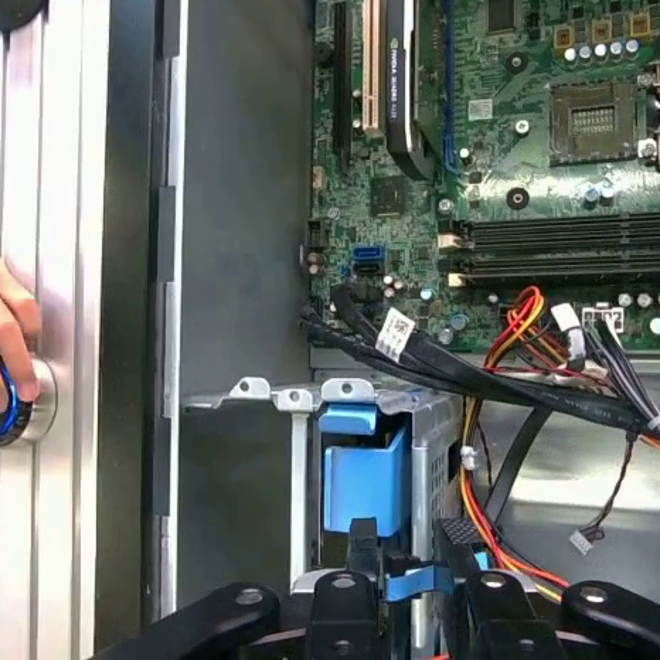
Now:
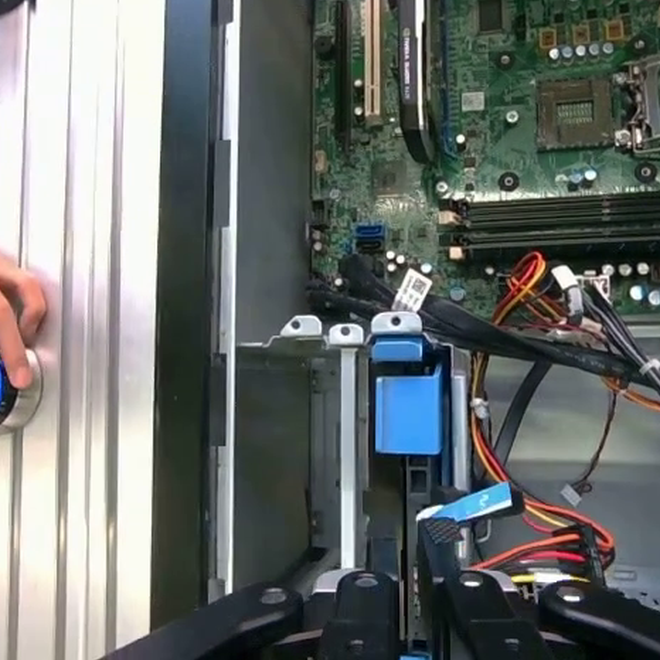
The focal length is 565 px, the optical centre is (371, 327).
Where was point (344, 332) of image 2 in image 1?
[294, 397]
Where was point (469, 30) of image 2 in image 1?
[477, 30]
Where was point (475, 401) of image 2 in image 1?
[464, 450]
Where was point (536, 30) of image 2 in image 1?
[551, 28]
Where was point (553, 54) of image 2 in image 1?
[568, 55]
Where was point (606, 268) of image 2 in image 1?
[623, 298]
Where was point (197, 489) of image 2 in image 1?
[137, 561]
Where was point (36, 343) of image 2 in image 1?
[46, 358]
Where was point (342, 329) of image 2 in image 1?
[291, 394]
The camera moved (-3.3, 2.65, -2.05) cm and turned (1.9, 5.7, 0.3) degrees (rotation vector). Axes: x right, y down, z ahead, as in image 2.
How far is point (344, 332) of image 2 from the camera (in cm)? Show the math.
Match in image 1: (294, 397)
Lens distortion: small
With the camera's turn undone = (294, 397) rotated by (-1.9, -5.7, -0.3) degrees = (236, 418)
Shift in x = 236 - 344 = -108 px
Pixels from centre = 236 - 371 = -135 px
Depth = (focal length × move right - pixels from centre × move ahead) / shift = (565 × (-3.3) - (-135) × (-2.05)) / (-108) = (-1864.5 - 276.75) / (-108) = -2141.25 / (-108) = 19.8 cm
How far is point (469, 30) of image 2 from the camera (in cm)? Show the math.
Match in image 1: (477, 30)
Lens distortion: small
With the camera's turn undone = (477, 30) rotated by (-1.9, -5.7, -0.3) degrees = (417, 57)
Shift in x = 417 - 469 = -52 px
Pixels from centre = 417 - 371 = 46 px
Depth = (focal length × move right - pixels from centre × move ahead) / shift = (565 × (-3.3) - 46 × (-2.05)) / (-52) = (-1864.5 - (-94.3)) / (-52) = -1770.2 / (-52) = 34.0 cm
